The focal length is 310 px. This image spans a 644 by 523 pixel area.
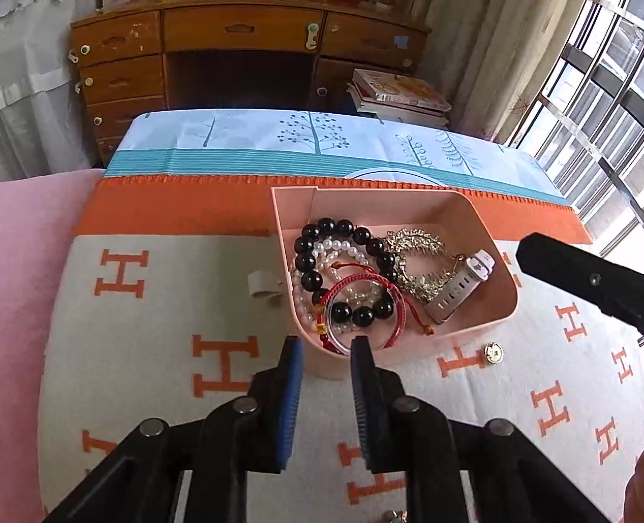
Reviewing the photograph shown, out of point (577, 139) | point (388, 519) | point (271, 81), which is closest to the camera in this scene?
point (388, 519)

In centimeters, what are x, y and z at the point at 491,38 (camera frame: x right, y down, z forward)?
(43.2, -57.3, 56.0)

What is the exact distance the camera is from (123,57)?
0.70m

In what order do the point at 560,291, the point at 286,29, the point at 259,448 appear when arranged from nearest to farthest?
the point at 259,448
the point at 560,291
the point at 286,29

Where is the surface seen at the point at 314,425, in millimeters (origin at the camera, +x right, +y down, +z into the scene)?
(-5, 106, 182)

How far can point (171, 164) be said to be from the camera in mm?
294

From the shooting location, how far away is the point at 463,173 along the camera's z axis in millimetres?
374

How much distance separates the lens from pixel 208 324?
20.8 centimetres

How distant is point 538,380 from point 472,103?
708 millimetres

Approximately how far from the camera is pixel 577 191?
0.61m

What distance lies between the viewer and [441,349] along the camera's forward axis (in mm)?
213

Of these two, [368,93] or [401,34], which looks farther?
[401,34]

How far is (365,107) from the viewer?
0.74 metres

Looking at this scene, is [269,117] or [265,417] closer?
[265,417]

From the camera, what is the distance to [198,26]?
691 mm

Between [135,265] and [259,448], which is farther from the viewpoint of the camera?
[135,265]

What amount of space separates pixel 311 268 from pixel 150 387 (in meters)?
0.14

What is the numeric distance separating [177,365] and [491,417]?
23.7 centimetres

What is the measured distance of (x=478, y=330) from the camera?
0.19m

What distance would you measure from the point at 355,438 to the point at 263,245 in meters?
0.17

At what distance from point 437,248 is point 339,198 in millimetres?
103

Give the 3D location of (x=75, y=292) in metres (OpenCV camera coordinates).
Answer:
(-0.202, 0.026, 0.197)

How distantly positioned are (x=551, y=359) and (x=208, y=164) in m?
0.40
